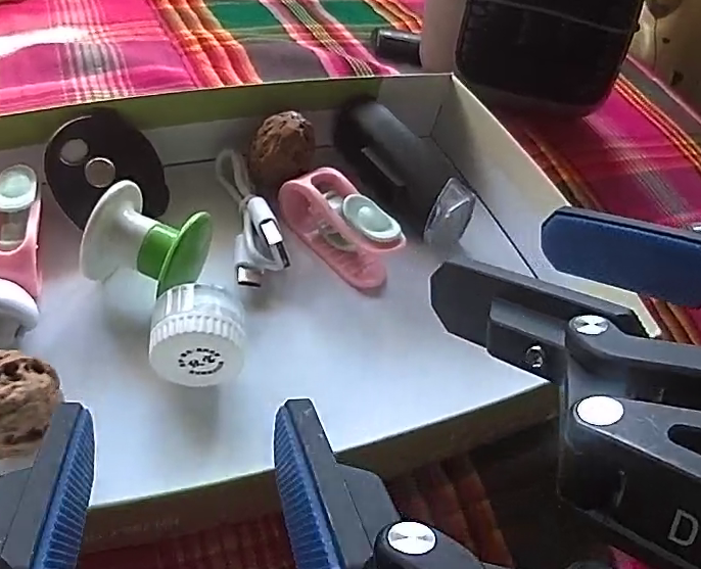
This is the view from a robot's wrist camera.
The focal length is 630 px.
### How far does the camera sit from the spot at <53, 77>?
Maybe 263 millimeters.

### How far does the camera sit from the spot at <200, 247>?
Maybe 184 millimeters.

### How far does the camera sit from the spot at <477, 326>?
Maybe 143 millimeters.

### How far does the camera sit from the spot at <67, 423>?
Maybe 102 millimeters.

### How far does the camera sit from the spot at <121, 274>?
Maybe 196 millimeters.

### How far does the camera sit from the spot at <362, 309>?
Maybe 213 millimeters.

